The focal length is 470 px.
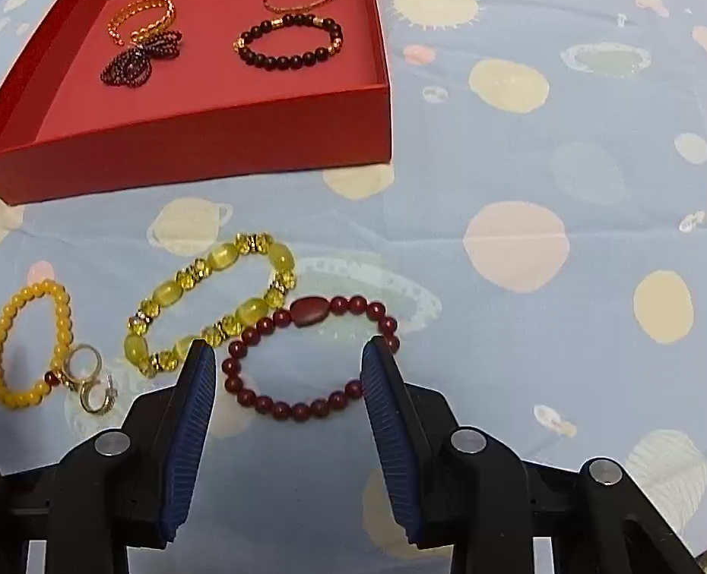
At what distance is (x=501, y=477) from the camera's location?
0.074 metres

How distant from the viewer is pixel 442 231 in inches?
8.17

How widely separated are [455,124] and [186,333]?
169mm

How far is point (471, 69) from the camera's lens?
0.250 metres

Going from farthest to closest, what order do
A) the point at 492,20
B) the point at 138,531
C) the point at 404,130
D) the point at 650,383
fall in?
the point at 492,20
the point at 404,130
the point at 650,383
the point at 138,531

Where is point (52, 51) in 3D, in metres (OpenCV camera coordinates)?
(-0.221, -0.173, 0.265)

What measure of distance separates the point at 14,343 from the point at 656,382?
1.011 ft

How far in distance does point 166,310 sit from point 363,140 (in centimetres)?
11.9

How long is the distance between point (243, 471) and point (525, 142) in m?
0.203

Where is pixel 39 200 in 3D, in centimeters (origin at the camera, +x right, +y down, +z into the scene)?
(-18.6, -4.9, 23.2)

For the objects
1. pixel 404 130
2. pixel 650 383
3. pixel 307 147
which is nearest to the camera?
pixel 650 383

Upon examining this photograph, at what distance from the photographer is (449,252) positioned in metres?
0.203

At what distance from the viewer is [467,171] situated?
0.722 feet

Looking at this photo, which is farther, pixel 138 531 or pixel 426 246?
pixel 426 246

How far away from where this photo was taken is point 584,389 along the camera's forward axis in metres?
0.174

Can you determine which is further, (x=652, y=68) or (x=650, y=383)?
(x=652, y=68)

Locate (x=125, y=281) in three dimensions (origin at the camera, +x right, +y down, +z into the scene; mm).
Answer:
(-110, -1, 209)

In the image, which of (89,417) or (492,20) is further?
(492,20)

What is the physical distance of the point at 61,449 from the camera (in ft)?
0.578

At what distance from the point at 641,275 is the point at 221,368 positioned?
7.55 inches

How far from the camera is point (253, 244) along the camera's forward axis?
0.688ft

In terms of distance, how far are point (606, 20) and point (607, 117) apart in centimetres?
10.9

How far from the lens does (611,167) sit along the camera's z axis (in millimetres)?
215
